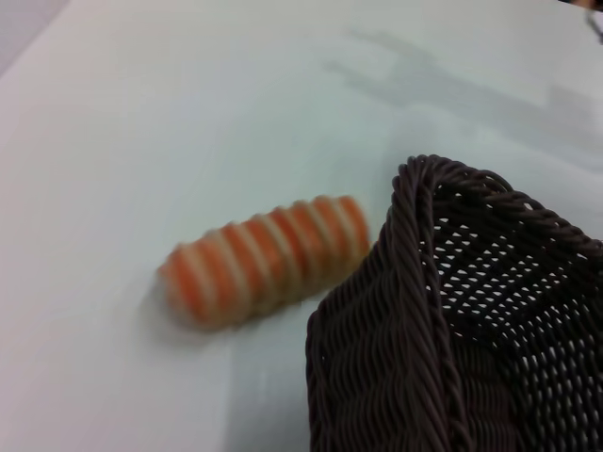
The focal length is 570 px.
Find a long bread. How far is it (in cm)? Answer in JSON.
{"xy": [263, 259], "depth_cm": 38.9}
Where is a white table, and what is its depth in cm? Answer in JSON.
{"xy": [141, 112], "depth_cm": 50.7}
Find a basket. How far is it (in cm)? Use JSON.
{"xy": [453, 312], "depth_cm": 38.0}
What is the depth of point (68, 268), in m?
0.41
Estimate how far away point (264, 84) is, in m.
0.55
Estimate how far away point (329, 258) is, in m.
0.41
